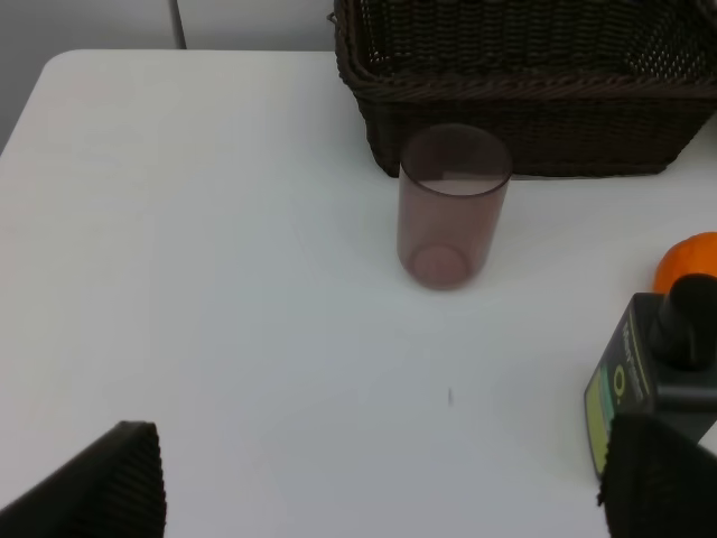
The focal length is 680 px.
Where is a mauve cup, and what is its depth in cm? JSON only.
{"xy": [450, 207], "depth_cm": 39.9}
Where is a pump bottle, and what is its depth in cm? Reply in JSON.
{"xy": [655, 380], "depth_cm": 30.5}
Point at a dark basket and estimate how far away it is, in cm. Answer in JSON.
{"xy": [528, 80], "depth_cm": 46.0}
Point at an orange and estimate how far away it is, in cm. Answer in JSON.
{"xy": [692, 263], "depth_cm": 43.0}
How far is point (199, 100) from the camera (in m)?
0.601
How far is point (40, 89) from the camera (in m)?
0.604
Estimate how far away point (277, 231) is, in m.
0.504
